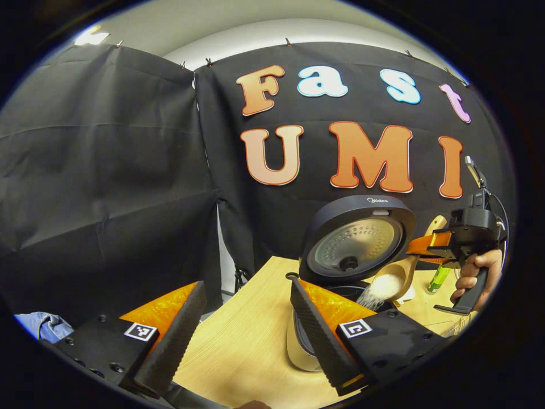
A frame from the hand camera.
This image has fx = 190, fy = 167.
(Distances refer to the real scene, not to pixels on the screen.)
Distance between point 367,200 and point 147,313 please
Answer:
The Euclidean distance from point 367,200 to point 147,313 measures 30.6 centimetres.
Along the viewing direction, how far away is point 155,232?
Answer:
The camera is separated from point 155,232 by 60.9 centimetres.
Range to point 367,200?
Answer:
Measured from the camera, point 367,200 is 26.1 centimetres away.
